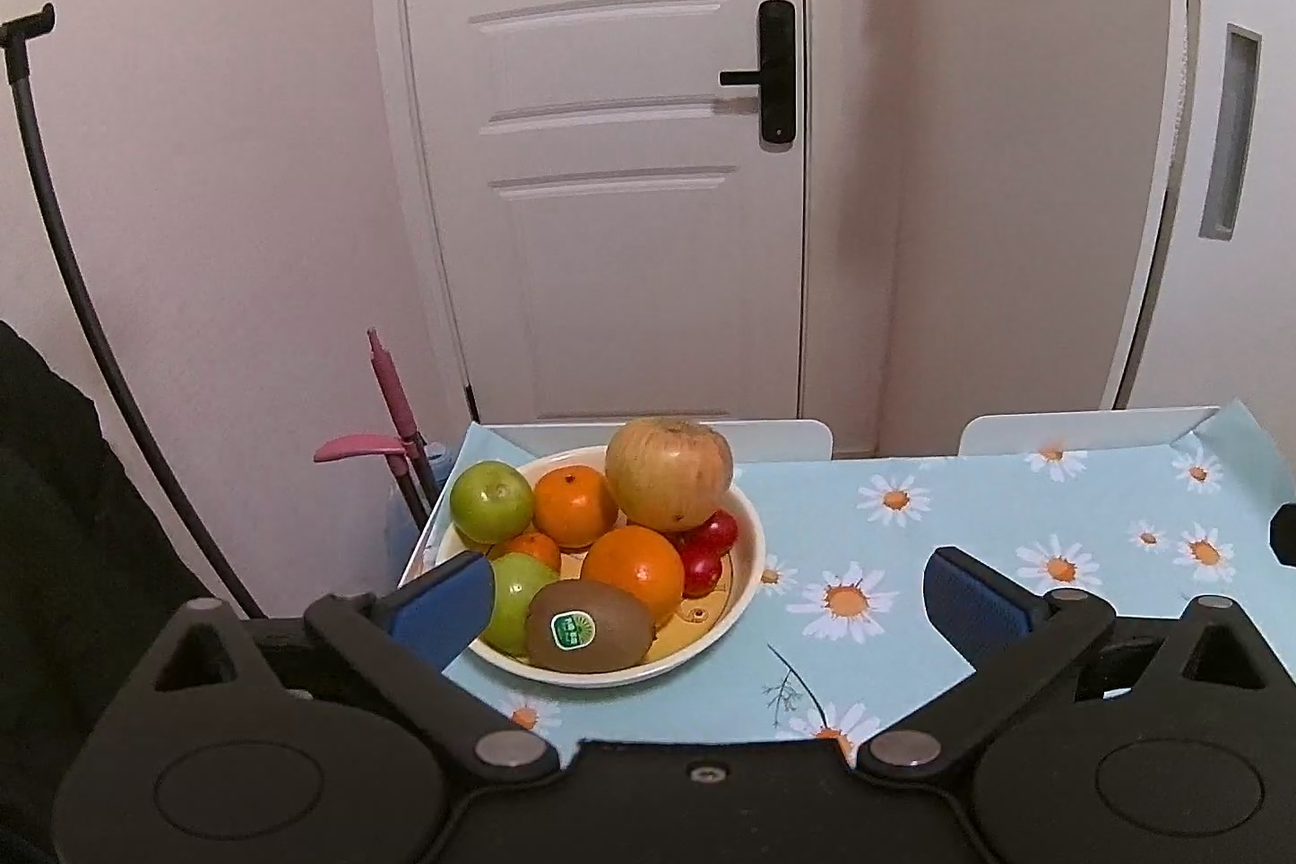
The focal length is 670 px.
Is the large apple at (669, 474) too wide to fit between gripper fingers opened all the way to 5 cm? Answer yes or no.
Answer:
Yes.
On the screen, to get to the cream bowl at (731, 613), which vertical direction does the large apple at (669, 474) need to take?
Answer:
Down.
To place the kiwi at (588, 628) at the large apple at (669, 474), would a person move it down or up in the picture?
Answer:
Up.
